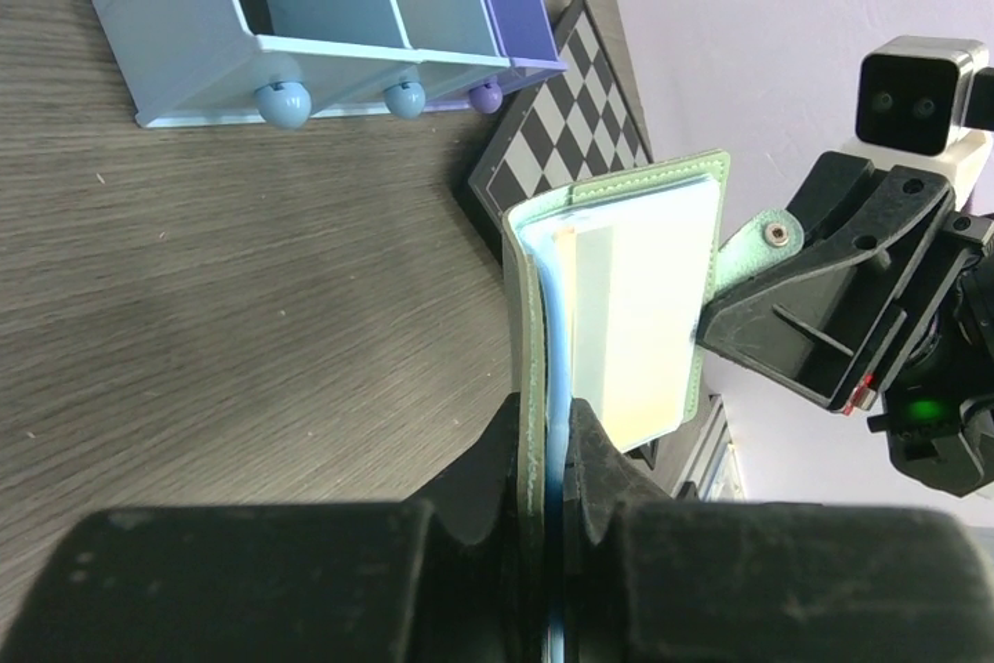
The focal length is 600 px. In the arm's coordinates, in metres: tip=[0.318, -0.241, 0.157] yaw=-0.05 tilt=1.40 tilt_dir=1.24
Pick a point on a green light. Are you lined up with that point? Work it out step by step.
Green light: pixel (925, 410)
Going straight down, the gripper lands at: (213, 456)
Error right in the image: about 0.247 m
Error up in the image: about 0.039 m
Image right, in the arm's axes = (cos(yaw), sin(yaw)) = (cos(-0.05), sin(-0.05)) = (0.999, -0.050)
Image up, in the arm's axes = (-sin(yaw), cos(yaw)) = (0.050, 0.999)
Move = error right * image right + error up * image up = 0.247 * (0.999, -0.050) + 0.039 * (0.050, 0.999) = (0.249, 0.027) m
Goal = tip + move = (0.318, -0.241) + (0.249, 0.027) = (0.567, -0.214) m
Distance to move = sqrt(0.249^2 + 0.027^2) = 0.250 m
Lined up (within 0.02 m)? 0.250 >= 0.02, so no
